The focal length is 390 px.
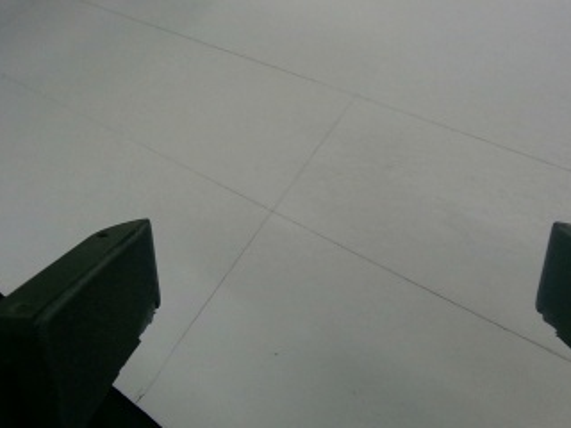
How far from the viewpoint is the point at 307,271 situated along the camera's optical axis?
0.624 ft

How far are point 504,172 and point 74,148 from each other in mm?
257

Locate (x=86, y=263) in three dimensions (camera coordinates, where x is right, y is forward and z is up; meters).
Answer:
(-0.036, 0.074, -0.009)

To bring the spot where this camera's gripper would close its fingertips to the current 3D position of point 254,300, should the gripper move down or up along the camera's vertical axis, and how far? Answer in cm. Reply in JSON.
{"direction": "down", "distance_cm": 3.5}

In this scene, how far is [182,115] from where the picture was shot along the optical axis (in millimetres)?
254

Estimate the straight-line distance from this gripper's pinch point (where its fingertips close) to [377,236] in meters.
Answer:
0.087

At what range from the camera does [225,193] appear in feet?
0.722

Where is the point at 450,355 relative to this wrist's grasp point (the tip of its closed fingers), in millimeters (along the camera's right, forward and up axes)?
(55, 50, -54)

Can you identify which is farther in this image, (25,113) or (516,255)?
(25,113)

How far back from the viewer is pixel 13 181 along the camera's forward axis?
251 mm

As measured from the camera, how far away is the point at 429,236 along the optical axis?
18.8cm

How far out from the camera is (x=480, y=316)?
0.166 m

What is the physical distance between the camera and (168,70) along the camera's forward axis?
0.910 feet

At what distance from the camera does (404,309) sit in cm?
17.4

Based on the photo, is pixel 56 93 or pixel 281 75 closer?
pixel 281 75

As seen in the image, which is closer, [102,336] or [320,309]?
[102,336]

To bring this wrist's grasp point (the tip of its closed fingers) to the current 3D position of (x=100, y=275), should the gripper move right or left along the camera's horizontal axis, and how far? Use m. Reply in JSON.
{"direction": "left", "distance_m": 0.049}

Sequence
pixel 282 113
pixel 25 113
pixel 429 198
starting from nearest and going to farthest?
pixel 429 198, pixel 282 113, pixel 25 113

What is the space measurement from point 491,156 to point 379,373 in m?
0.129

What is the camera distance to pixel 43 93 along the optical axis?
11.31 inches

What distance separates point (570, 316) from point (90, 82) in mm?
309

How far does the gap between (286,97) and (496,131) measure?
127 millimetres

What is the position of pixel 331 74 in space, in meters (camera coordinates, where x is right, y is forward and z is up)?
(0.030, 0.250, 0.091)

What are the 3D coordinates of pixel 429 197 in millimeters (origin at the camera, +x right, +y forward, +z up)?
(75, 198, 9)

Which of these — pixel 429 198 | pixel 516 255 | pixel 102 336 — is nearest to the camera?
pixel 102 336

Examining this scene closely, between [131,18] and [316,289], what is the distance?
0.269m

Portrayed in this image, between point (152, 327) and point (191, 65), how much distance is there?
0.181 metres
